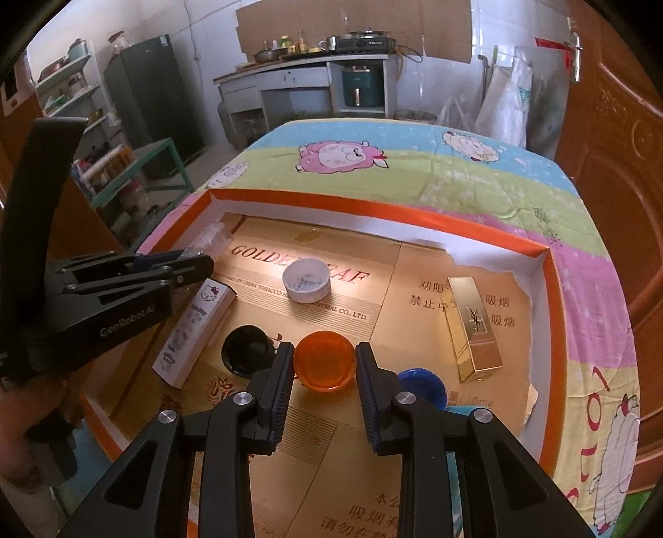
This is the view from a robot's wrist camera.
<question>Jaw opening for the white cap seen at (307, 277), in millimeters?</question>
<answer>roughly 30 mm</answer>
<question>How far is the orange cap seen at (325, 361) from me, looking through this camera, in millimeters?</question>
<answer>I'd estimate 116 mm.</answer>
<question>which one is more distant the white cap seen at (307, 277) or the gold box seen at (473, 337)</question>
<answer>I'd go with the white cap.</answer>
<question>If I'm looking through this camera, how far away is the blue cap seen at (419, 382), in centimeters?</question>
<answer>It's roughly 11 cm from the lens.</answer>
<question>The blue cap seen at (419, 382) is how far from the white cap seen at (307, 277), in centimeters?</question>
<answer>It comes to 9 cm.</answer>
